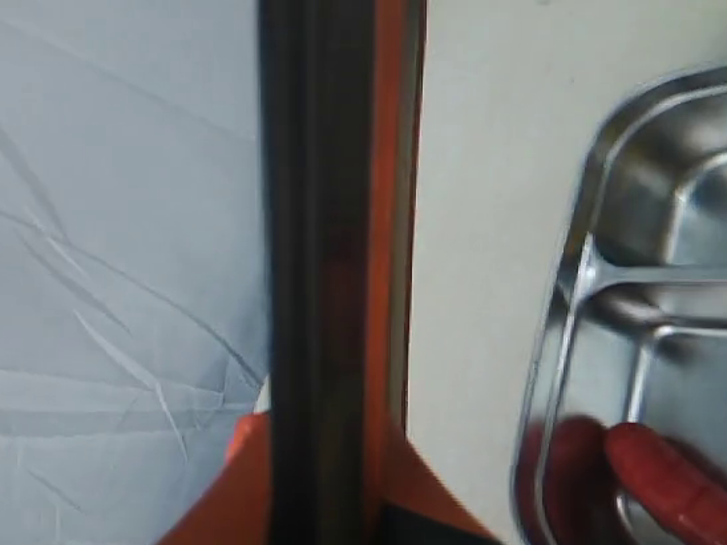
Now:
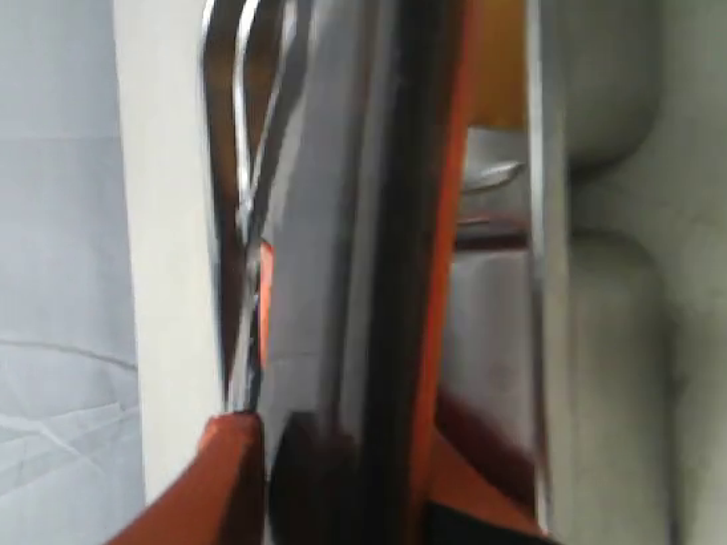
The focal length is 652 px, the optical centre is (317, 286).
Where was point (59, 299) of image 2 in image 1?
[220, 282]
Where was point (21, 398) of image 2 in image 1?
[155, 354]
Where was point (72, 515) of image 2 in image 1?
[143, 480]
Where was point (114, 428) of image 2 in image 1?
[210, 416]
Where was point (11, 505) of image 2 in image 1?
[102, 447]
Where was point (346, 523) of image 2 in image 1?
moved
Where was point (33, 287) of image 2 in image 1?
[207, 263]
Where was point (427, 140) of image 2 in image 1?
moved
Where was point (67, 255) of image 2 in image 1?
[243, 248]
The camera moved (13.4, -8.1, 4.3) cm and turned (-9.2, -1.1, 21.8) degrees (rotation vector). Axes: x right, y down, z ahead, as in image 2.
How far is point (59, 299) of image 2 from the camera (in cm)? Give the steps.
Same point in image 1: (220, 282)
Lens distortion: small
Corrected for the turn = (220, 282) rotated by (9.2, 1.1, -21.8) degrees = (217, 213)
Disparity in x = 217 − 59 = 158 px
Pixels from centre = 217 − 317 = -100 px
Depth = (focal length × move right − pixels from centre × move ahead) ÷ disparity = (652 × 13.4 − (-100) × 4.3) ÷ 158 = (8736.8 − (-430)) ÷ 158 = 9166.8 ÷ 158 = 58.0 cm
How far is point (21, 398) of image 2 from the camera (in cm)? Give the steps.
Same point in image 1: (155, 354)
Lens distortion: small
Corrected for the turn = (155, 354) rotated by (9.2, 1.1, -21.8) degrees = (186, 304)
Disparity in x = 186 − 21 = 165 px
Pixels from centre = 186 − 317 = -131 px
Depth = (focal length × move right − pixels from centre × move ahead) ÷ disparity = (652 × 13.4 − (-131) × 4.3) ÷ 165 = (8736.8 − (-563.3)) ÷ 165 = 9300.1 ÷ 165 = 56.4 cm
